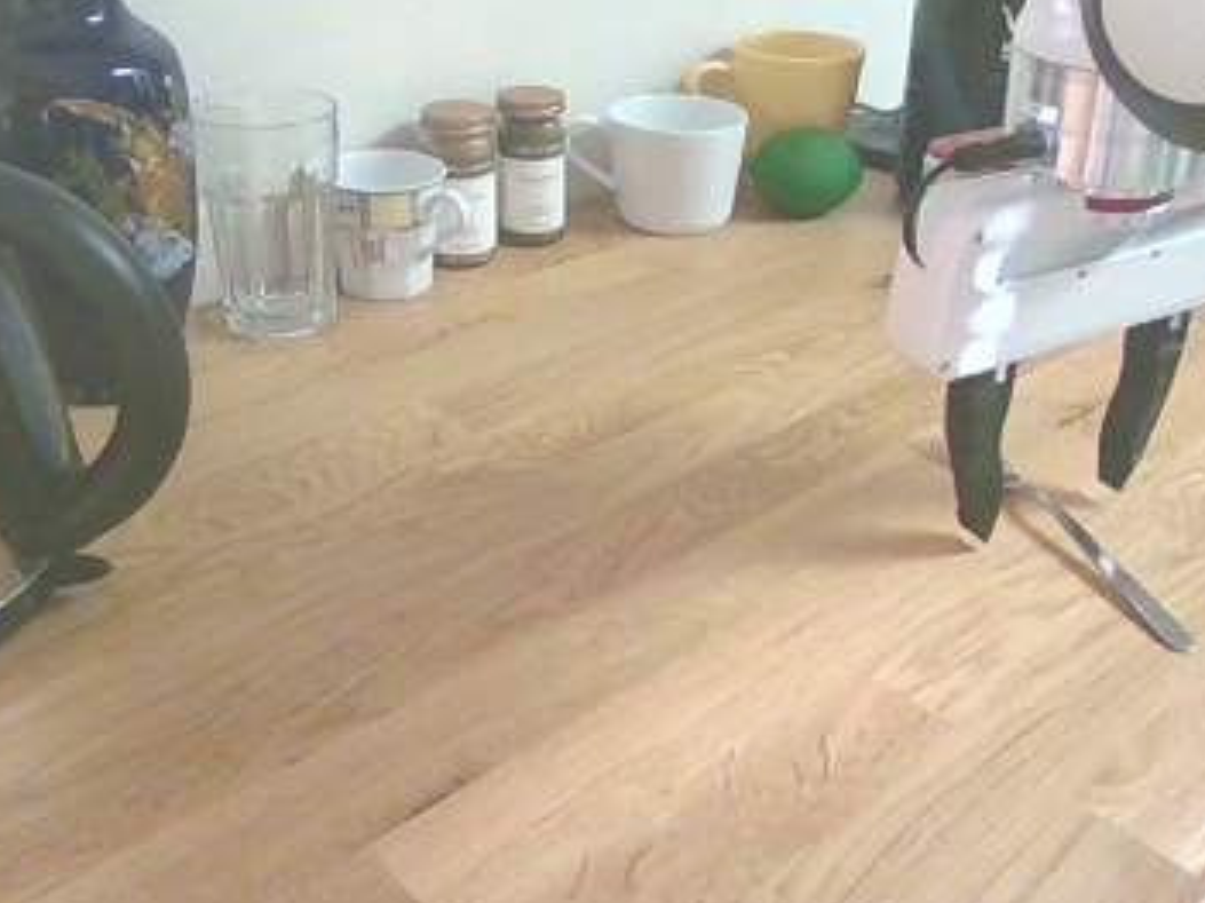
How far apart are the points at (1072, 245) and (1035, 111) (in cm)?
6.1
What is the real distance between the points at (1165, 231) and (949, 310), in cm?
12.3
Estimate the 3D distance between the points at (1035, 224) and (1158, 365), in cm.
13.5
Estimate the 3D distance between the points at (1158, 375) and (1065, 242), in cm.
11.6
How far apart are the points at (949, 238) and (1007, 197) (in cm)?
2.9
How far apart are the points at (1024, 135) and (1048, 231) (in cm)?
4.1
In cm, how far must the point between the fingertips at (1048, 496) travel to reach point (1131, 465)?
4.4
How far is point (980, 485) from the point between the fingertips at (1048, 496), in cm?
5.8
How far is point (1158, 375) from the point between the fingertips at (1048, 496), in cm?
7.7
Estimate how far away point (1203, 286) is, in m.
0.614
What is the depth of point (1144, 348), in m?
0.628
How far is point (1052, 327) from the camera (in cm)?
57.3
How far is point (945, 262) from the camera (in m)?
0.530
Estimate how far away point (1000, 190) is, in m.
0.533
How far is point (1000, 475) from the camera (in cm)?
60.6
